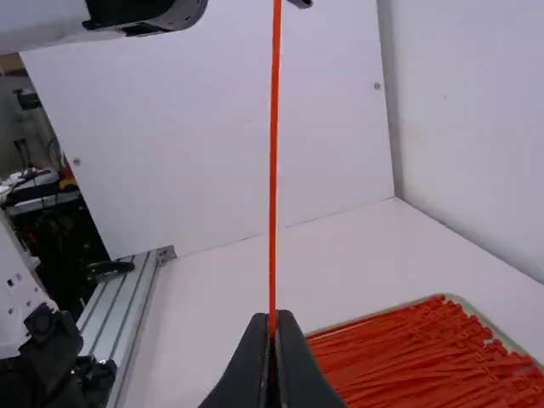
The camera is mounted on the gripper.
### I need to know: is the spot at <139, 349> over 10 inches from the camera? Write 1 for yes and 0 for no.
1

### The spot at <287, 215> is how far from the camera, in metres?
0.889 metres.

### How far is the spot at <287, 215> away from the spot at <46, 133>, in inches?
59.3 inches.

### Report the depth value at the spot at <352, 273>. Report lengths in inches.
25.6 inches.

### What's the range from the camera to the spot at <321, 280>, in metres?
0.647 metres.

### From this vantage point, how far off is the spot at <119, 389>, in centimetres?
48.4 centimetres.

